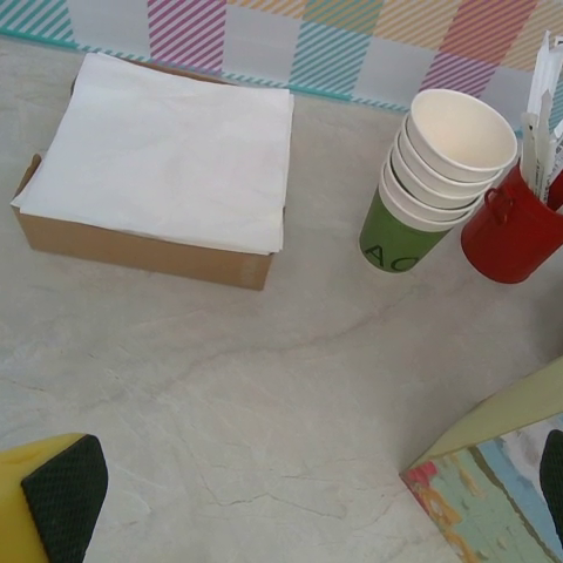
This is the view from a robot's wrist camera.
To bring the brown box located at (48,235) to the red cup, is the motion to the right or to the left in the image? Right
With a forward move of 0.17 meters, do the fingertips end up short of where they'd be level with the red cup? Yes
